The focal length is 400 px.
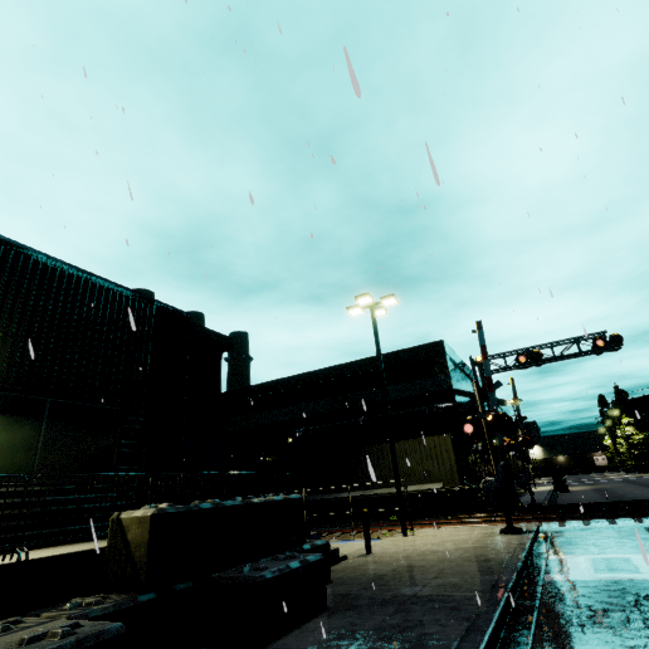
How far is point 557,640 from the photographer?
217 inches

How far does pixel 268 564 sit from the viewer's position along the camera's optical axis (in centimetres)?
685

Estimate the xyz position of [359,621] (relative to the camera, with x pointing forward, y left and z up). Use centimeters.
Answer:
(628, -55, -449)

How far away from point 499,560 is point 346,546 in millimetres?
7348

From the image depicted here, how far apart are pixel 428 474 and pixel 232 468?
13.5m

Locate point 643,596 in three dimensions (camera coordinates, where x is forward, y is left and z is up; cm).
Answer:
(686, -541, -459)

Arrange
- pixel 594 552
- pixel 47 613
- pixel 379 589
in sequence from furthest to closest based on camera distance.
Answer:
pixel 594 552
pixel 379 589
pixel 47 613

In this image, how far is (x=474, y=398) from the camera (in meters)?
15.6

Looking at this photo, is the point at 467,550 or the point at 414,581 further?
the point at 467,550

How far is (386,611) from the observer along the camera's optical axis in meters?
6.63

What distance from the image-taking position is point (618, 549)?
426 inches

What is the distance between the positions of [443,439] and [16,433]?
19803mm

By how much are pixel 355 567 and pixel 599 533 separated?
350 inches

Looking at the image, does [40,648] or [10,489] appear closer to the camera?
[40,648]

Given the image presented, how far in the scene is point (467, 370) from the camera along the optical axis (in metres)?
34.9

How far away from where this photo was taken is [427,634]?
215 inches

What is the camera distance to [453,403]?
85.6ft

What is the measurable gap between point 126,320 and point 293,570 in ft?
20.8

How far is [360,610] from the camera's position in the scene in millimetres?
6852

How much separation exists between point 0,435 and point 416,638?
7.09m

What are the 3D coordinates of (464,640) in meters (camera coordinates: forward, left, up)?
(5.04, -1.73, -3.85)

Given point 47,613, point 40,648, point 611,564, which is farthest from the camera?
point 611,564

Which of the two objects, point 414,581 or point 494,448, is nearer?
point 414,581
